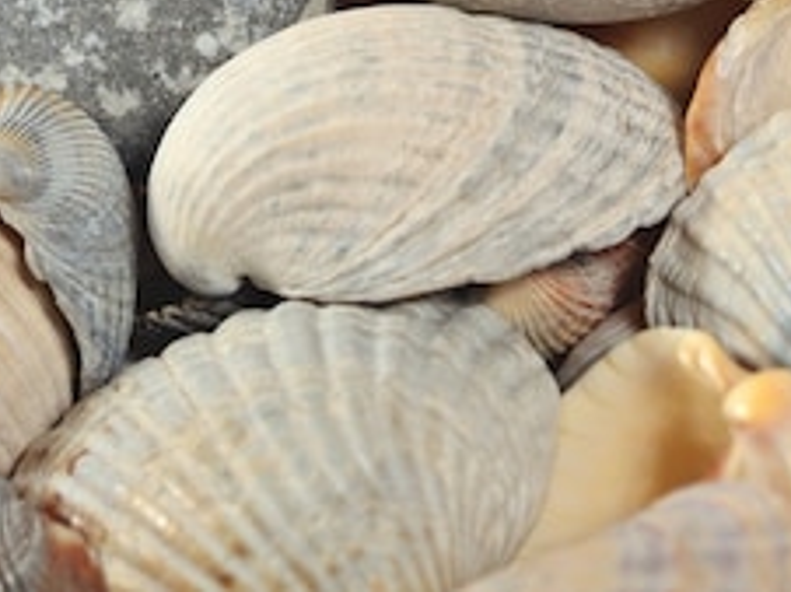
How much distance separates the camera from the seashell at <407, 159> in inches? 6.6
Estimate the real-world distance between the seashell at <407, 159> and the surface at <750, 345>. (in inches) 0.9
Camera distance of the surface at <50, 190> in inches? 6.6
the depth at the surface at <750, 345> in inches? 6.4
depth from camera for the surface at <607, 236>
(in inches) 6.7
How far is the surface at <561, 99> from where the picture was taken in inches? 6.7
